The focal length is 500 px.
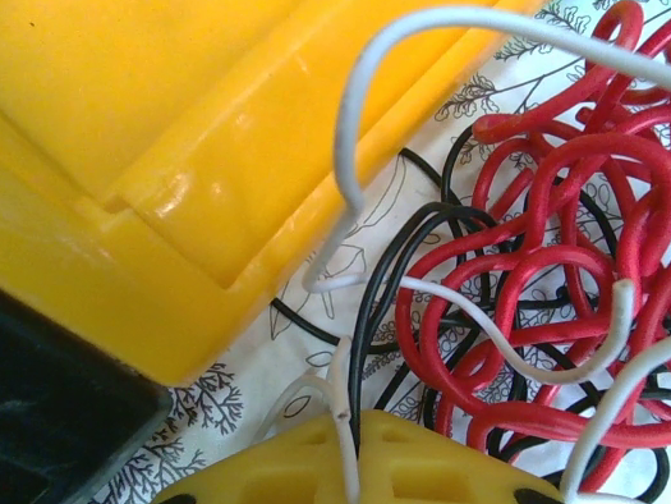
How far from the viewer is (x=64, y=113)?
0.109m

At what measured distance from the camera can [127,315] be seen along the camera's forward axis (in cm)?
6.1

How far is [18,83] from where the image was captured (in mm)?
111

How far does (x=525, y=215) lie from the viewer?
8.7 cm

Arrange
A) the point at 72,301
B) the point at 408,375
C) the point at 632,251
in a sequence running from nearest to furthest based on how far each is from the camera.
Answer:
the point at 72,301, the point at 632,251, the point at 408,375

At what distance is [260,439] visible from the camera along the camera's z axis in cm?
9.7

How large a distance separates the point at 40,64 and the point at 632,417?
14.2 centimetres

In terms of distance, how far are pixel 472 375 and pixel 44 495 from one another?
0.068 m

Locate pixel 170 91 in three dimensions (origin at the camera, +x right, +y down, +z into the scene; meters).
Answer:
(-0.037, -0.036, 0.112)

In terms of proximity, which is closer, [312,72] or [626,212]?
[312,72]

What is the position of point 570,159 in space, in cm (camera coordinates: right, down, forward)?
(3.8, -1.5, 7.9)

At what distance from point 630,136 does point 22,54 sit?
0.125 meters

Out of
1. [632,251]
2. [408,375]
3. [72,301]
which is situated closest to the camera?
[72,301]

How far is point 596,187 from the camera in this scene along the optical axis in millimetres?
111

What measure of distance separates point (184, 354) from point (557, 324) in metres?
0.061

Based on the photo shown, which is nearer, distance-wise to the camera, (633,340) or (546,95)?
(633,340)

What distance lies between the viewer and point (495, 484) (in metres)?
0.064

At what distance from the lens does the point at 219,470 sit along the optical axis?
0.233ft

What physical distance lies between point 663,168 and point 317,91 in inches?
2.03

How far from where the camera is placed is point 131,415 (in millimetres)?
66

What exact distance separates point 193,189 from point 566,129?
71 millimetres

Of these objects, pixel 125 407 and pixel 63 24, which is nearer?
pixel 125 407

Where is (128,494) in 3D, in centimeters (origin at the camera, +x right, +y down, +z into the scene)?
(-3.9, 4.6, 9.4)
